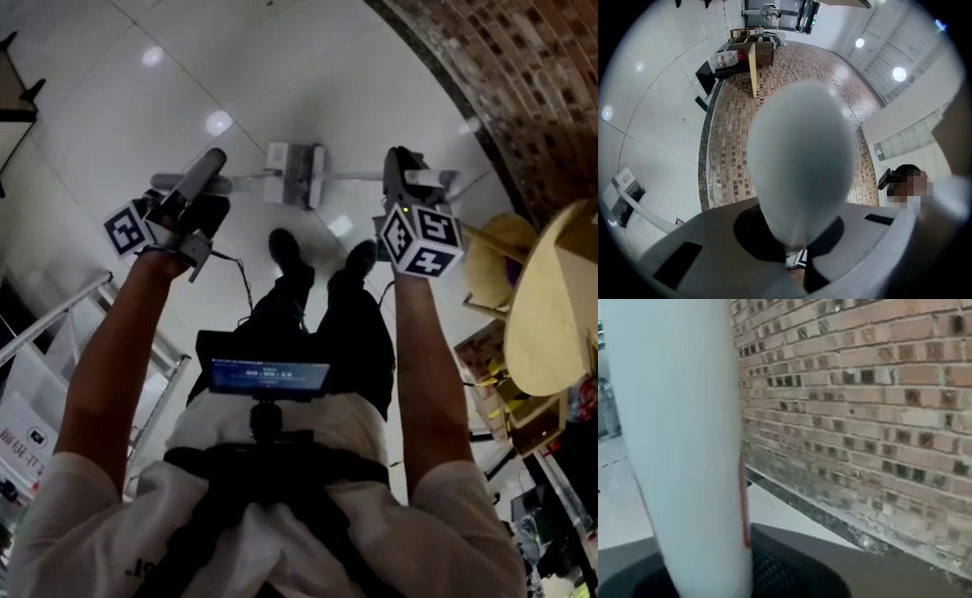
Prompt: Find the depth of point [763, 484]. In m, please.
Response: Approx. 1.420 m.

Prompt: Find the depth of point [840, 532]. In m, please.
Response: Approx. 0.980 m.

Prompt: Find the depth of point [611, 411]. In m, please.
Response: Approx. 3.770 m.

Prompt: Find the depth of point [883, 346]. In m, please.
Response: Approx. 0.529 m.

